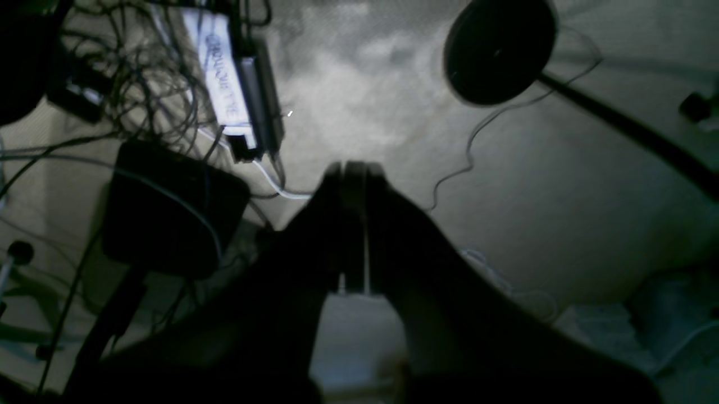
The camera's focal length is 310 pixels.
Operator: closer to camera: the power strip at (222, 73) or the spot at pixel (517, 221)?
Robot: power strip at (222, 73)
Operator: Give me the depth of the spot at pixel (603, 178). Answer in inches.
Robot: 34.4
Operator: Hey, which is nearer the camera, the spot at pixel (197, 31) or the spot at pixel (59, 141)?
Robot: spot at pixel (197, 31)
